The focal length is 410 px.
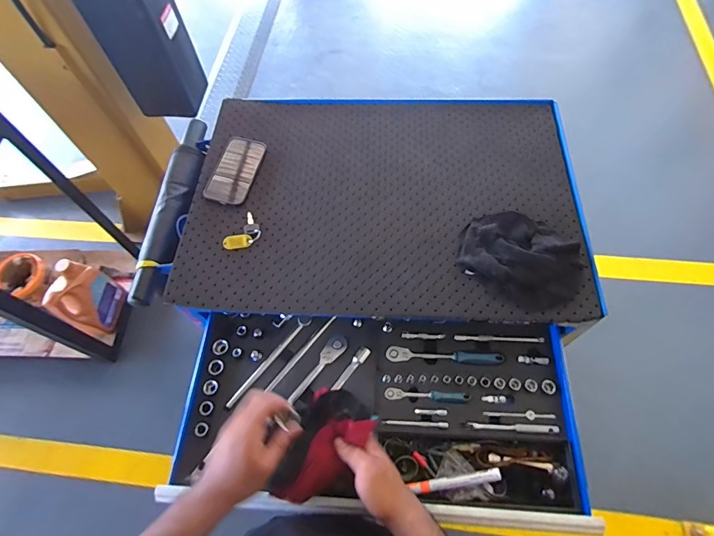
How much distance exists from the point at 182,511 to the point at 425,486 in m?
0.34

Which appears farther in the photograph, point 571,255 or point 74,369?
point 74,369

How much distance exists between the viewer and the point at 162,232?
0.77 metres

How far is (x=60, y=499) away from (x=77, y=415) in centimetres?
36.2

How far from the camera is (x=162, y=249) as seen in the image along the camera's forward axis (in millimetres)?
745

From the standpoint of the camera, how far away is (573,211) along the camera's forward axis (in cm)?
69.5

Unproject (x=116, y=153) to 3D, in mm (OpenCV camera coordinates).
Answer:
(-1043, -497, 1764)

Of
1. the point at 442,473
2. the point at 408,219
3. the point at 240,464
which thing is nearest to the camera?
the point at 240,464

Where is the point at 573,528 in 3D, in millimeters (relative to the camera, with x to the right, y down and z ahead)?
(289, 347, 547)

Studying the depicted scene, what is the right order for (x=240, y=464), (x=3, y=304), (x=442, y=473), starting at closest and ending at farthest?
(x=240, y=464) → (x=442, y=473) → (x=3, y=304)

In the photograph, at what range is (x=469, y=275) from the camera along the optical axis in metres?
0.65

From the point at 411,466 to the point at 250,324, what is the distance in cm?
34.9

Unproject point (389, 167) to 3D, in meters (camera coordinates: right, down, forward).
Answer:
(0.061, -0.189, 0.769)

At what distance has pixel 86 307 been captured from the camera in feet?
5.11

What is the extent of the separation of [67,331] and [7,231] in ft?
3.72

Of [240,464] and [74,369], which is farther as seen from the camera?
[74,369]

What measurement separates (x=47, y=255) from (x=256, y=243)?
5.093 ft

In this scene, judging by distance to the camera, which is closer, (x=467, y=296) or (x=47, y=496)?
(x=467, y=296)

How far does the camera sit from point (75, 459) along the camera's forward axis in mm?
1459

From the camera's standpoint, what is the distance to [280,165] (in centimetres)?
77.9

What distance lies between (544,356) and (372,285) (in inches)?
12.00

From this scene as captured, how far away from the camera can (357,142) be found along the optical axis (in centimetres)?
80.1

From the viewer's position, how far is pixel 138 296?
0.71 metres
